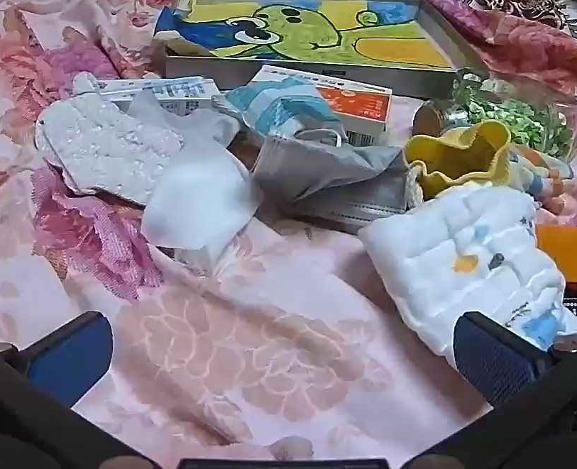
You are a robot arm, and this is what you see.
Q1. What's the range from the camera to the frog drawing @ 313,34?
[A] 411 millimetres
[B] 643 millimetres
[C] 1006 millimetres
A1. B

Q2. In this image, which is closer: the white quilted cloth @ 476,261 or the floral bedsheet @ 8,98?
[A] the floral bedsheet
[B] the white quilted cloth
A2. B

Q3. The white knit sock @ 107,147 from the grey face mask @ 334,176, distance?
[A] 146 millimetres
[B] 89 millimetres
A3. A

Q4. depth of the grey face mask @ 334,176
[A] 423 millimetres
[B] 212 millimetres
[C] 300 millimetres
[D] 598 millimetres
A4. C

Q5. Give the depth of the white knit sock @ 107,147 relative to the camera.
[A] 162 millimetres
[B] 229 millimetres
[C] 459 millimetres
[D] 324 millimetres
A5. D

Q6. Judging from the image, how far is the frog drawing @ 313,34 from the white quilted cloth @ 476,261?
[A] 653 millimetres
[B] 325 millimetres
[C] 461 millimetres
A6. C

